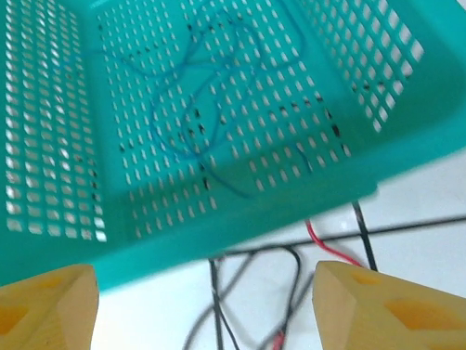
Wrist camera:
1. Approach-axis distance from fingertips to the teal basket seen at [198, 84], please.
233 millimeters
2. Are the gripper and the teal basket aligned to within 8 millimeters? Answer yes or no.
no
